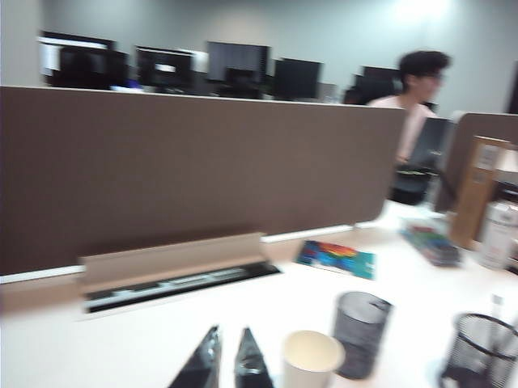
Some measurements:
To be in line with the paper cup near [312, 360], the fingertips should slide 0.067m to the right.
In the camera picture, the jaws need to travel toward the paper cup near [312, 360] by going down.
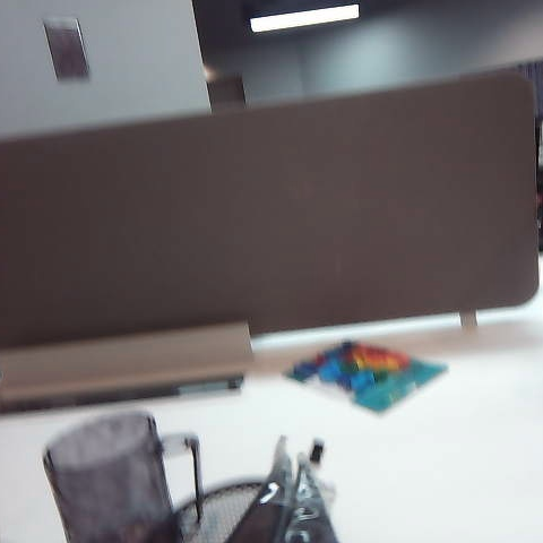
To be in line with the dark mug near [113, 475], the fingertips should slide 0.147m to the left.
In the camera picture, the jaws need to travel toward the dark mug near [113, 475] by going down.
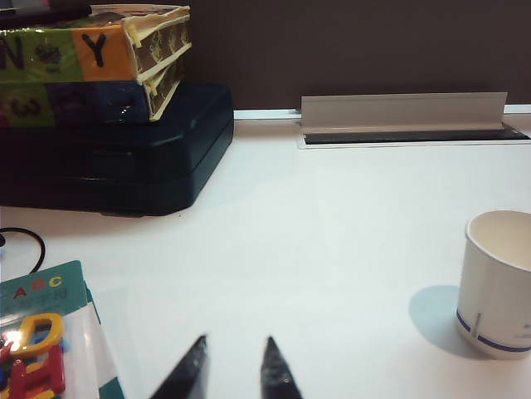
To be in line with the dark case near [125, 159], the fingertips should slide 0.149m to the left.
